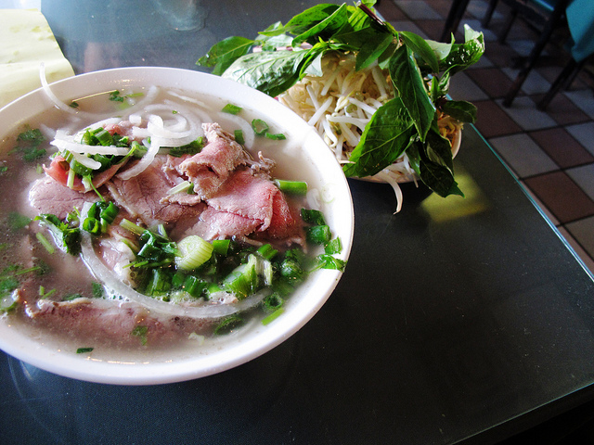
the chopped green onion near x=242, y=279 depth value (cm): 25.7
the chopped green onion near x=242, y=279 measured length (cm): 2.3
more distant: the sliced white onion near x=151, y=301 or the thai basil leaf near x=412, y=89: thai basil leaf
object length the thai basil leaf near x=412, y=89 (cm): 6.5
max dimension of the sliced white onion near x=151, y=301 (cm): 9.5
